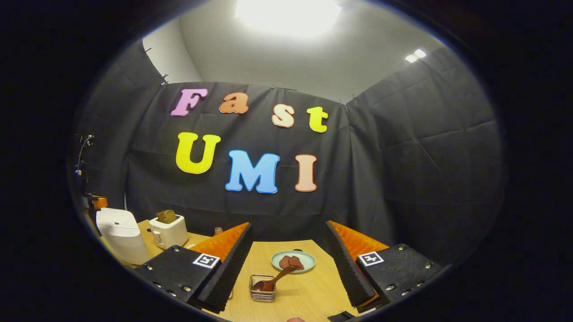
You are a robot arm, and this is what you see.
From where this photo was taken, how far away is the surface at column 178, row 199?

29.7 inches.

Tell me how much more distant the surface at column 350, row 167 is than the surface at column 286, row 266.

25.8 inches.

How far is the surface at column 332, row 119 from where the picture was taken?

48.1 inches.

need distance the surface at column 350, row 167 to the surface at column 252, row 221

34.6 inches.

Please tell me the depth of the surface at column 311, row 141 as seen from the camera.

43.5 inches.

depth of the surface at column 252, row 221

33.8 inches.

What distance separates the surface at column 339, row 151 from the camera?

44.9 inches.

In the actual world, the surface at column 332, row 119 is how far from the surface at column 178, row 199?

57.2 inches.

